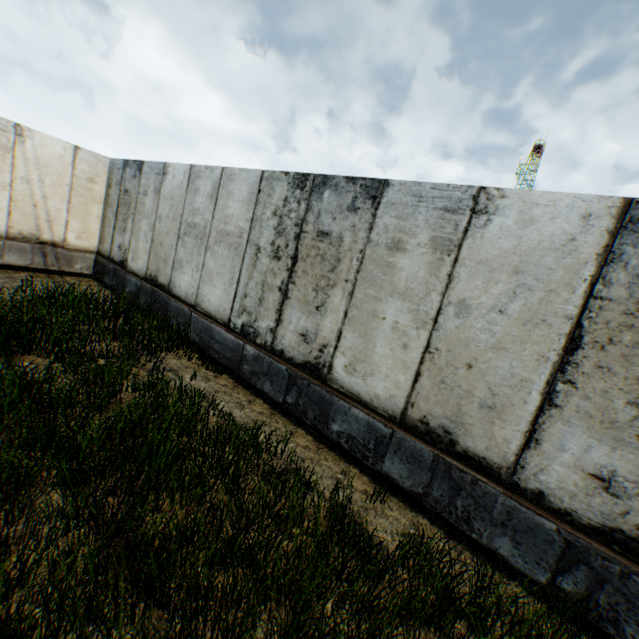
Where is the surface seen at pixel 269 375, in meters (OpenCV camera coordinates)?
(-0.85, 0.95, 5.38)

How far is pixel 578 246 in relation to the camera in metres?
2.99

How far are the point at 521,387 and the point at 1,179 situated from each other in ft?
39.7

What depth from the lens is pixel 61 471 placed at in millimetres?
2869

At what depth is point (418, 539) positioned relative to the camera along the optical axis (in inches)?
123

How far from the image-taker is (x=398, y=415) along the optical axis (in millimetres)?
4020

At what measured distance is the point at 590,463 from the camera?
291 centimetres

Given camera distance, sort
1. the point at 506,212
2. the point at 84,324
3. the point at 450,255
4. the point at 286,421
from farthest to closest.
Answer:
the point at 84,324 > the point at 286,421 > the point at 450,255 > the point at 506,212

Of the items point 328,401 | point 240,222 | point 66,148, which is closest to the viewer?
point 328,401

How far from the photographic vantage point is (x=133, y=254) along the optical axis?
8.67 metres

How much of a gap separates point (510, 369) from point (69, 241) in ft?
38.6

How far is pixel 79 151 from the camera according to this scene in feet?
30.0

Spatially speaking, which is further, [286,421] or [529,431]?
[286,421]

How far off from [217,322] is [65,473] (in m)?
3.91

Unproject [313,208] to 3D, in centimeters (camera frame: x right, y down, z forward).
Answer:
(-10, -171, 492)

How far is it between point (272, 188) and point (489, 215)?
3.52 meters

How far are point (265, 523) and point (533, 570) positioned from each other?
8.71 feet

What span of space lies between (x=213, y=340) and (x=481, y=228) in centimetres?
503

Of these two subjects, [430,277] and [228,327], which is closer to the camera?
[430,277]

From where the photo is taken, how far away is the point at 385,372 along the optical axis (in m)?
4.14

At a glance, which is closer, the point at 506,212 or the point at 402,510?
the point at 506,212

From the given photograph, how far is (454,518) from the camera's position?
3561 millimetres

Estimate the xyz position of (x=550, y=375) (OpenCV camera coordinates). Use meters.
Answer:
(2.24, 0.55, 3.10)
